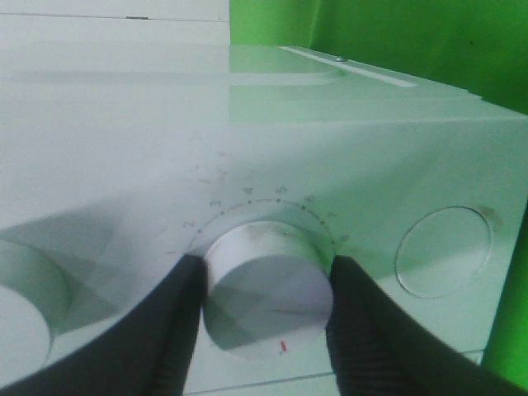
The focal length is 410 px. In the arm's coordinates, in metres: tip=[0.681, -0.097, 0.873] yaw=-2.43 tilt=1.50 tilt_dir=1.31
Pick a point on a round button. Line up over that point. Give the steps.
Round button: pixel (444, 251)
Where the gripper would land: (265, 290)
Error right in the image: about -0.008 m (measured in the arm's xy plane; from this camera angle, the point appears right of the landing spot)
Error up in the image: about -0.002 m
Image right, in the arm's axes = (cos(yaw), sin(yaw)) = (cos(-2.43), sin(-2.43)) = (-0.757, -0.653)
Image up, in the arm's axes = (-sin(yaw), cos(yaw)) = (0.653, -0.757)
Move = error right * image right + error up * image up = -0.008 * (-0.757, -0.653) + (-0.002) * (0.653, -0.757) = (0.005, 0.007) m
New position = tip + move = (0.681, -0.097) + (0.005, 0.007) = (0.686, -0.090) m
Distance to move = sqrt(0.005^2 + 0.007^2) = 0.009 m
Already lined up (within 0.02 m)? 0.009 < 0.02, so yes
